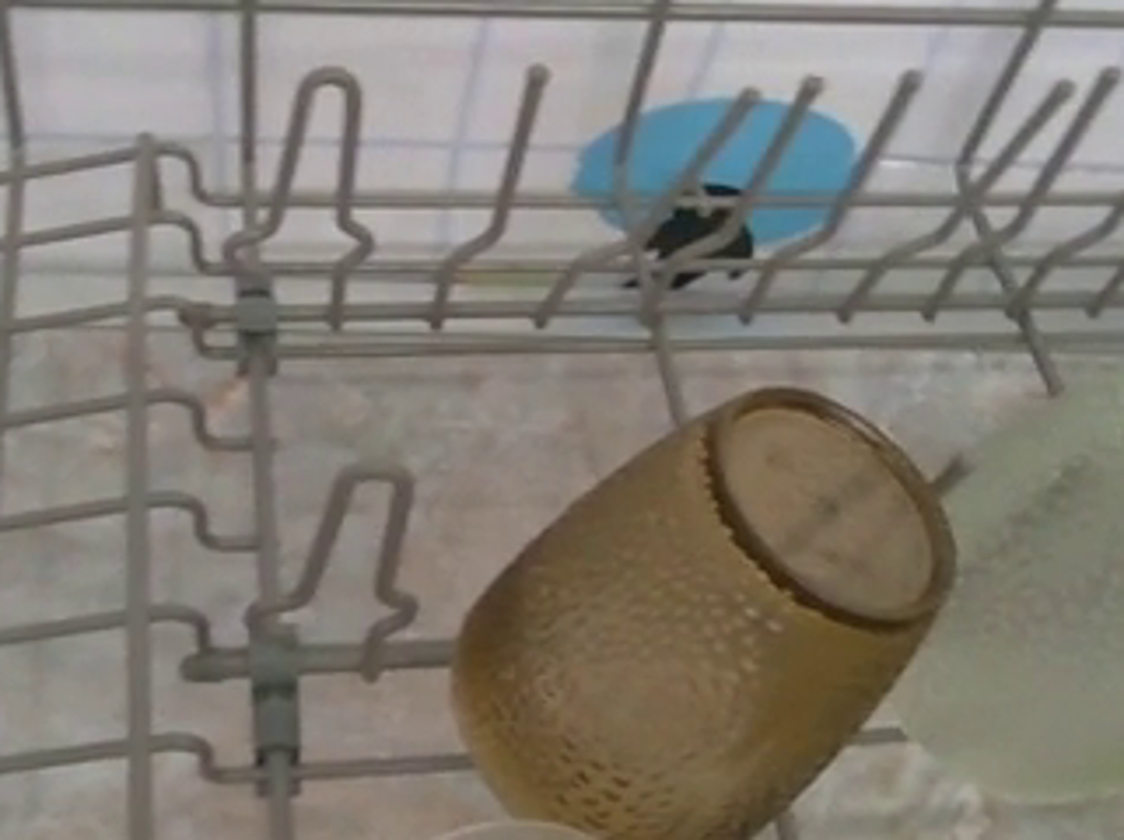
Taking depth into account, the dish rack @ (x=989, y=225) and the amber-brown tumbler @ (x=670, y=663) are 26 centimetres apart.
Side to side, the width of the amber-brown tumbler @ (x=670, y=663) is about 6 centimetres.
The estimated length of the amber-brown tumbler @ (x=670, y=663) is 10 centimetres.
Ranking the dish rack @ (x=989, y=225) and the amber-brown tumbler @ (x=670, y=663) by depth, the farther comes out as the dish rack.
